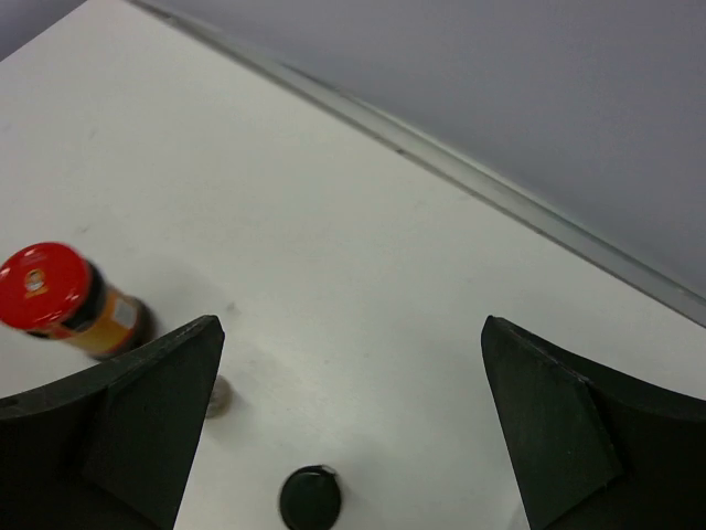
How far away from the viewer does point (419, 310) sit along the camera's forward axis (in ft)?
1.416

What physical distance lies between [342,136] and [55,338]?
359 mm

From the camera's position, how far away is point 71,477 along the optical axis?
0.235ft

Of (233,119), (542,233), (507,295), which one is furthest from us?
(233,119)

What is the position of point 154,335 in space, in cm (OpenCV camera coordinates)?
(-18.8, 7.0, 42.0)

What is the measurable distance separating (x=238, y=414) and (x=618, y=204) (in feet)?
1.373

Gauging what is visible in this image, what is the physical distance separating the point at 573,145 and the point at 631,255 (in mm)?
154

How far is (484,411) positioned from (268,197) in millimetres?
312

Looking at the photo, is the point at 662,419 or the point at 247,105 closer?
the point at 662,419

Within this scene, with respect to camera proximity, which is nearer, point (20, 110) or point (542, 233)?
point (542, 233)

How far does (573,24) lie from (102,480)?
392 mm

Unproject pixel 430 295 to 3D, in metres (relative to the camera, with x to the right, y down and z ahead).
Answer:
(0.082, 0.032, 0.439)

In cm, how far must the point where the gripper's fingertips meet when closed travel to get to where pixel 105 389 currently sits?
8.1

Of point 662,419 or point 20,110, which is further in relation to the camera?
point 20,110

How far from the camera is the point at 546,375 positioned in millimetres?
98

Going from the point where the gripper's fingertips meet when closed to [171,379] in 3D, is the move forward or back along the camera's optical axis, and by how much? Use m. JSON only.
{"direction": "back", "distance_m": 0.039}

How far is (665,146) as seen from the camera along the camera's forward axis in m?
0.353

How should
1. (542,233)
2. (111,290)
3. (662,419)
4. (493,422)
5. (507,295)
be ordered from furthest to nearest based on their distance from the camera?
(542,233) → (507,295) → (493,422) → (111,290) → (662,419)

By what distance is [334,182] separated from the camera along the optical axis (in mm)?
494

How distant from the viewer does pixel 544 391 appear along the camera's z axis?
0.099 meters

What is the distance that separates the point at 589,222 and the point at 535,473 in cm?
44.1

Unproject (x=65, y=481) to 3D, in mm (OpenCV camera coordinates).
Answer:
(-47, 36, 70)

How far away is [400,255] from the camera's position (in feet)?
1.498

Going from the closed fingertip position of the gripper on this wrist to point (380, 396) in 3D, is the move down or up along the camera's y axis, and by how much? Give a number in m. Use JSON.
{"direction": "down", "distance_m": 0.101}

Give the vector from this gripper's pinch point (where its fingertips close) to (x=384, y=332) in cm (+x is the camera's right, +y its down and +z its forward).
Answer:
(3.4, 4.7, 27.3)

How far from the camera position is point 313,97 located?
550mm

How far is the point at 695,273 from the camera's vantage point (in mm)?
436
